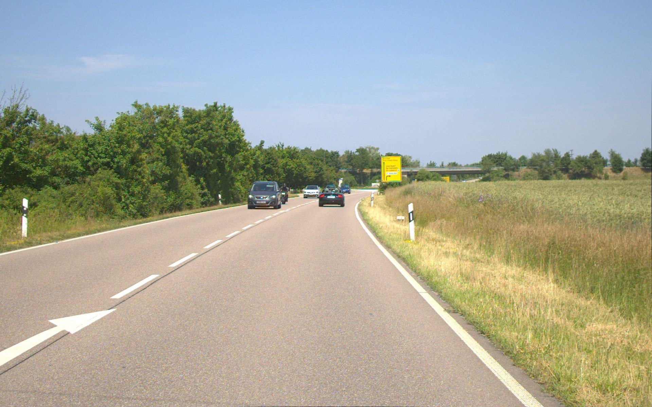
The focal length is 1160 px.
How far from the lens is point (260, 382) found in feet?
29.1

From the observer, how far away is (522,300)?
14734 mm

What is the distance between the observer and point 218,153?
78.9 m

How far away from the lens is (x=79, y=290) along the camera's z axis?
16124 mm

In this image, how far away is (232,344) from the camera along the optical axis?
1093 centimetres

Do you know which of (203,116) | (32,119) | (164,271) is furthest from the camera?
(203,116)

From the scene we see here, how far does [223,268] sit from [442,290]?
5.09 metres

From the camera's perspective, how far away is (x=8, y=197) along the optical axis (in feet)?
141

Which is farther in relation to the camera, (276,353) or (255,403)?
(276,353)

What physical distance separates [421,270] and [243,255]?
4.80 m

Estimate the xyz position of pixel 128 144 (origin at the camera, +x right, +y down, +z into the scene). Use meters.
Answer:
(-8.91, -2.49, 52.94)

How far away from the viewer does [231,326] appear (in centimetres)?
1231

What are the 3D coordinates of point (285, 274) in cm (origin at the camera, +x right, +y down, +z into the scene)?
(-63, 123, 1905)

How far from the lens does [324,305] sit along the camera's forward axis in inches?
569

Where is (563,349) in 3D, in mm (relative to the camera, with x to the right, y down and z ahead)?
(2124, 1322, 10320)

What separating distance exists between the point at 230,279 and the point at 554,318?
6612mm

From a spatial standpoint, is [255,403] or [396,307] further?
[396,307]

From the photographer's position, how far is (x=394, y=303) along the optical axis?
14877mm

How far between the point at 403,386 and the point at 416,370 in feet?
2.29

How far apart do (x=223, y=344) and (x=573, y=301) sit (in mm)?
6701

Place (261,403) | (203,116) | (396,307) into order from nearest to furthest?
1. (261,403)
2. (396,307)
3. (203,116)

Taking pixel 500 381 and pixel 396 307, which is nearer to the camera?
pixel 500 381

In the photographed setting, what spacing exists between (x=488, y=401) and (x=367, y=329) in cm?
405
